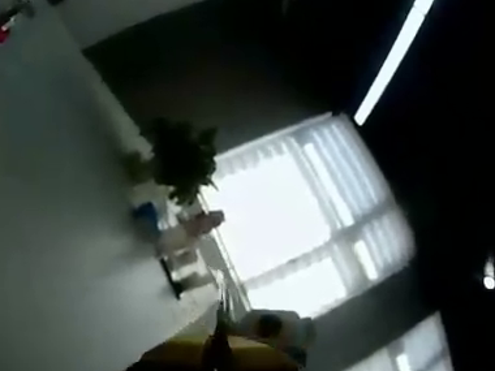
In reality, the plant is 25.3 cm wide.
